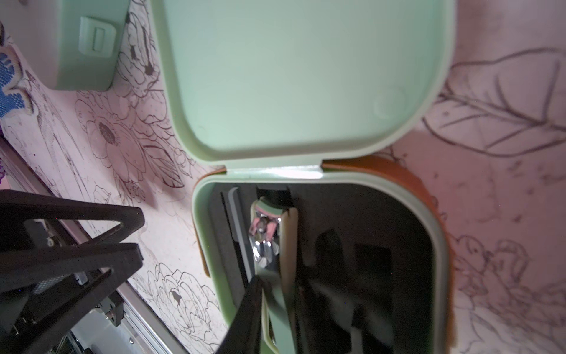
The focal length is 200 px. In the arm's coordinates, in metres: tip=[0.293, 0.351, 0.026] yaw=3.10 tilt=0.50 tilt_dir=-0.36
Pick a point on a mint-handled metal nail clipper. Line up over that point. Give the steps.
Mint-handled metal nail clipper: at (269, 242)
Going straight down, the gripper lands at: (279, 286)
Error right in the picture: about -0.001 m
Error up in the picture: about 0.027 m
Picture right, in the arm's axes = (cos(yaw), sin(yaw)) = (cos(3.10), sin(3.10)) = (-0.999, 0.042)
Picture up, in the arm's axes = (-sin(yaw), cos(yaw)) = (-0.042, -0.999)
Move = error right * picture right + error up * picture up = -0.001 * (-0.999, 0.042) + 0.027 * (-0.042, -0.999) = (0.000, -0.027) m
Goal = tip + move = (0.293, 0.351) + (0.000, -0.027) = (0.293, 0.324) m
Length of the move = sqrt(0.000^2 + (-0.027)^2) = 0.027 m
Lined up to begin with (within 0.02 m)? 0.027 >= 0.02, so no
